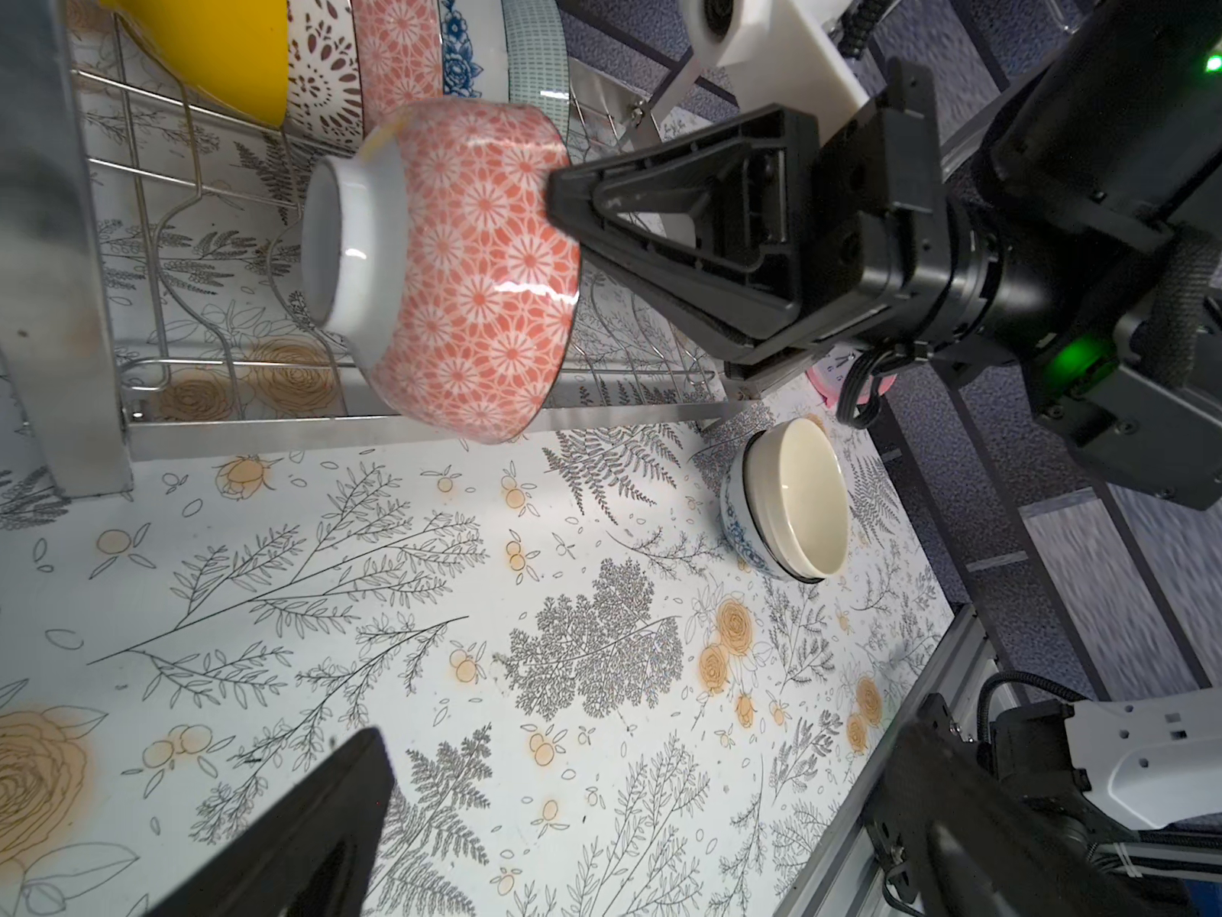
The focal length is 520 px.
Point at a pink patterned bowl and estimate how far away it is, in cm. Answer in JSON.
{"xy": [441, 265], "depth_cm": 14.3}
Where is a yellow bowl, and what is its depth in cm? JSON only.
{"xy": [218, 40], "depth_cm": 20.6}
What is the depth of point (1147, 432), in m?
0.181
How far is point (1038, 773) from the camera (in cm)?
37.4
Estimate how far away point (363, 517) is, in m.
0.258
